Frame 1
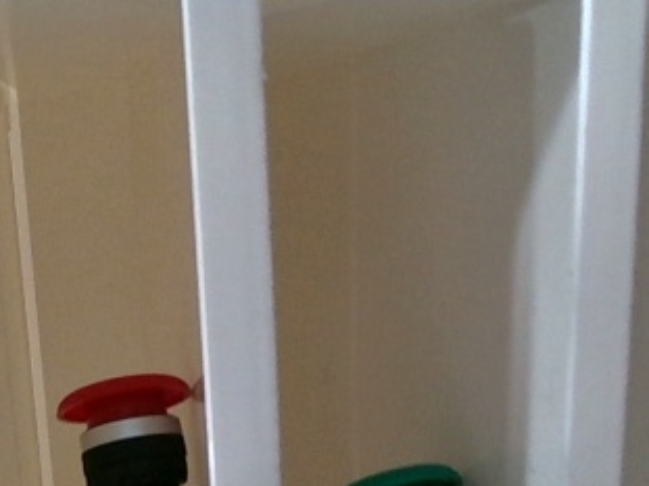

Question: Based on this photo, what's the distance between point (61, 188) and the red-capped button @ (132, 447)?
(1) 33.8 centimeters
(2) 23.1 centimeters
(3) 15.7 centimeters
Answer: 2

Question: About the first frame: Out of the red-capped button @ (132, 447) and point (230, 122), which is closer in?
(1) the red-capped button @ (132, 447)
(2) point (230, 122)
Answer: 2

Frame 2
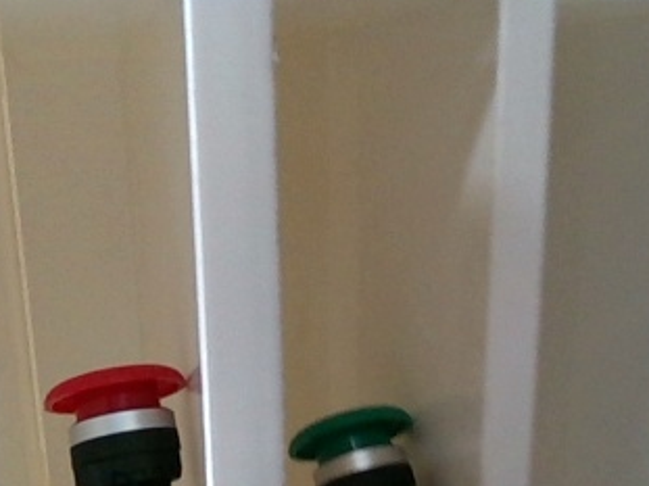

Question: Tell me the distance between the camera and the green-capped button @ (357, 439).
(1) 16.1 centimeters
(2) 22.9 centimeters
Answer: 2

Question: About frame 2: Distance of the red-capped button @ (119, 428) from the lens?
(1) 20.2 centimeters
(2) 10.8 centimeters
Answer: 1

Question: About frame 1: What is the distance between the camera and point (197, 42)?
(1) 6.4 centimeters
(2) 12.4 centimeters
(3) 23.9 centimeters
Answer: 2

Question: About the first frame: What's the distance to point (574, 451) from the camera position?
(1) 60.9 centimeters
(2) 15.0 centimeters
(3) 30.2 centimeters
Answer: 2

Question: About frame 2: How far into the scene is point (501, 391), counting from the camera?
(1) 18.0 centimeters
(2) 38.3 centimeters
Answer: 1

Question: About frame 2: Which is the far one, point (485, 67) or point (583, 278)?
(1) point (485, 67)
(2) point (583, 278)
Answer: 2

